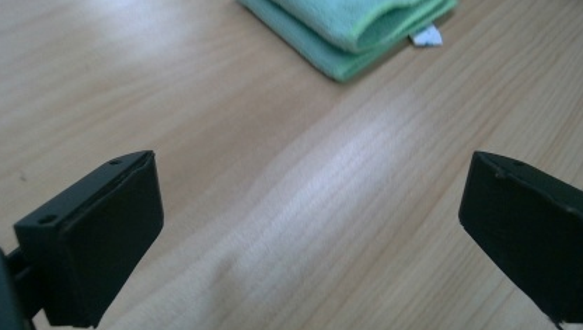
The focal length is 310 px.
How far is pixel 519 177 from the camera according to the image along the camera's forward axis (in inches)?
2.72

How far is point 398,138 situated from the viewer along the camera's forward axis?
0.168m

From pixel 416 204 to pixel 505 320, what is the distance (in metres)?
0.058

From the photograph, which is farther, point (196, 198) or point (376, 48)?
point (376, 48)

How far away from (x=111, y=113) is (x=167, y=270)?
0.102m

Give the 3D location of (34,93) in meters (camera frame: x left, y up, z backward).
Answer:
(0.158, 0.044, -0.186)

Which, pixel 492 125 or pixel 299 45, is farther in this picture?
pixel 299 45

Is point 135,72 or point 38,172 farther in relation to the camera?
point 135,72

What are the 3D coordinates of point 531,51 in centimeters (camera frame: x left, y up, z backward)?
(-16.1, 7.6, -20.1)

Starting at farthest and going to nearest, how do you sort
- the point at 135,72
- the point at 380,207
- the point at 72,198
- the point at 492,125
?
the point at 135,72 > the point at 492,125 > the point at 380,207 > the point at 72,198

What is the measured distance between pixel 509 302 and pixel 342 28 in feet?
0.504

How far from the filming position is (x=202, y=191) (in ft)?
0.502

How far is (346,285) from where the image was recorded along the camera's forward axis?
0.432 feet

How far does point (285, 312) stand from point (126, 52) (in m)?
0.189

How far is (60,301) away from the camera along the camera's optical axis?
0.188 feet

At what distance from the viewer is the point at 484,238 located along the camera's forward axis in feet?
0.262

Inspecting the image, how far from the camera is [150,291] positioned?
0.131 metres

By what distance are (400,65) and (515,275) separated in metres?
0.154

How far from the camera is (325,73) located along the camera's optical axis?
187mm

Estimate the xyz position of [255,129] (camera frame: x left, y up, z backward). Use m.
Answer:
(0.020, 0.020, -0.171)

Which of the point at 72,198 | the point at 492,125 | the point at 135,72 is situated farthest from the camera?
the point at 135,72

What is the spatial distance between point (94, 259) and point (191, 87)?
144 millimetres

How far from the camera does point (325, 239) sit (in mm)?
141
